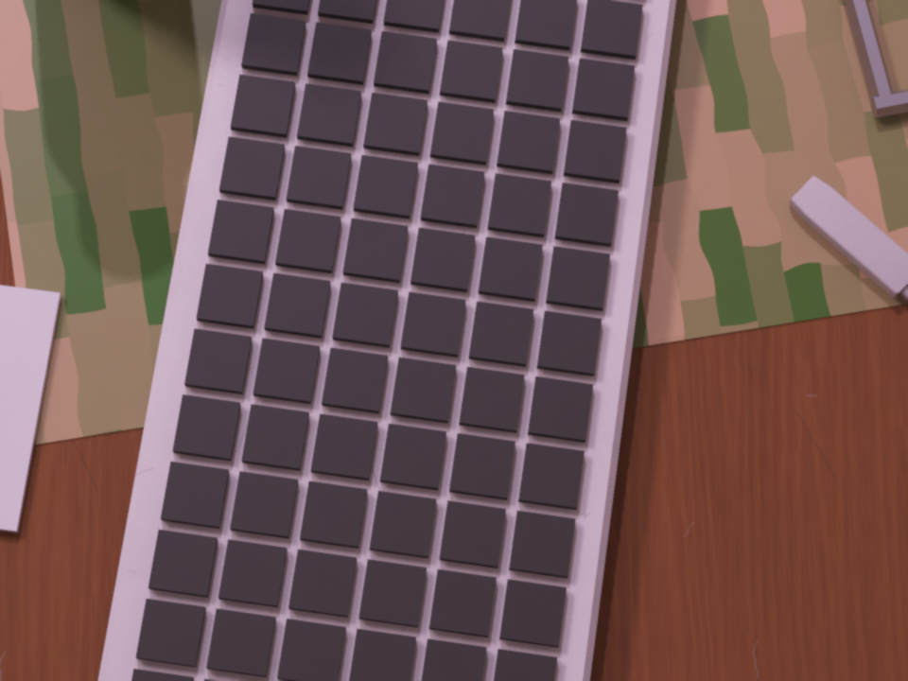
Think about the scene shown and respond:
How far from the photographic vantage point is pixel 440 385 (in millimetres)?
684

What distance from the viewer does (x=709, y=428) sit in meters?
0.70

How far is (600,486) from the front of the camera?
2.231ft

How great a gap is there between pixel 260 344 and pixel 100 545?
0.07 meters

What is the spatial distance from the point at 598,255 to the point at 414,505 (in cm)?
8.7

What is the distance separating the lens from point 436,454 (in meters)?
0.68

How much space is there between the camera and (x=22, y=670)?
0.68 metres

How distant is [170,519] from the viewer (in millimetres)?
673

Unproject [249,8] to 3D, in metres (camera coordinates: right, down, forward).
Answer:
(-0.059, -0.096, 0.718)

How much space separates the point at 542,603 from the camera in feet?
2.19

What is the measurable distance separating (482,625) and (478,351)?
76 millimetres

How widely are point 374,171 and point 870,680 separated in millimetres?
197

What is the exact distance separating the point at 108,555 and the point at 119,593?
20 millimetres

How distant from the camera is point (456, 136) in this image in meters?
0.70

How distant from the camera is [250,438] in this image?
0.68 metres

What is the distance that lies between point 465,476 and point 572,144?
101mm

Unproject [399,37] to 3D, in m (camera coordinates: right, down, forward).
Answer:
(-0.016, -0.087, 0.712)

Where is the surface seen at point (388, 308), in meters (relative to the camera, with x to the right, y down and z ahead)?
(-0.018, -0.009, 0.690)

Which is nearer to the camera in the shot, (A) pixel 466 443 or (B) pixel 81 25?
(A) pixel 466 443
